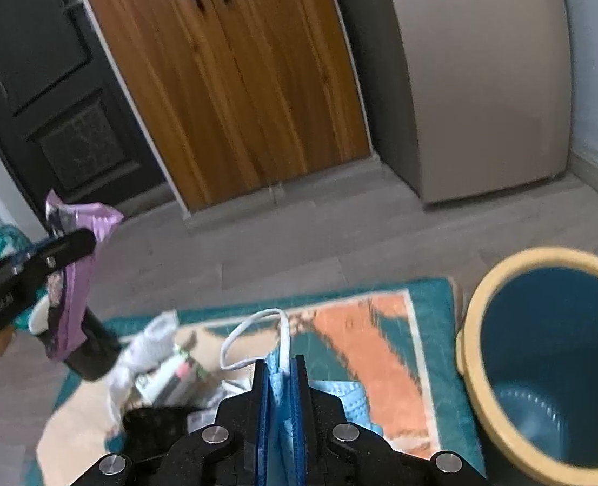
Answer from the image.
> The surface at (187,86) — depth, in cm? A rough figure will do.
77 cm.
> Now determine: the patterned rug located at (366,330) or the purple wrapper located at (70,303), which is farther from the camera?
The patterned rug.
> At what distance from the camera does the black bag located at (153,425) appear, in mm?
228 mm.
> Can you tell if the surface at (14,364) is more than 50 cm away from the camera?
Yes.
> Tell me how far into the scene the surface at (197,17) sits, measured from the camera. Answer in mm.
671 mm.
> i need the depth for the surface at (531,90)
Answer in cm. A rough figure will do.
64 cm.
